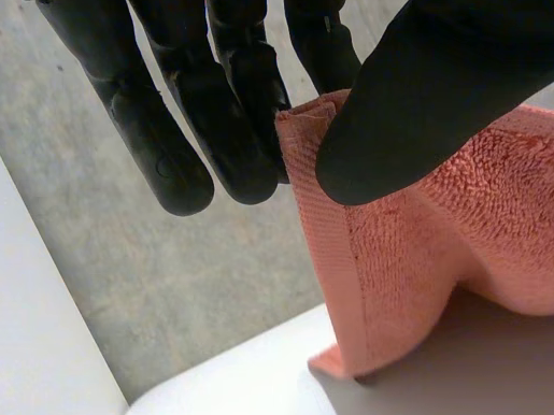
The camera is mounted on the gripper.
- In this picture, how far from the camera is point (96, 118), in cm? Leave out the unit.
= 62.6
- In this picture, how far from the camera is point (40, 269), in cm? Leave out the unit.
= 58.2
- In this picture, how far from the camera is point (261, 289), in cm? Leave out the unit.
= 60.8
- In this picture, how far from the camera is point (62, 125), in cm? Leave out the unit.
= 62.6
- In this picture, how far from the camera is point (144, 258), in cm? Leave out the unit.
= 61.0
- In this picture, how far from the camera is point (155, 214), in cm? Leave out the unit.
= 61.5
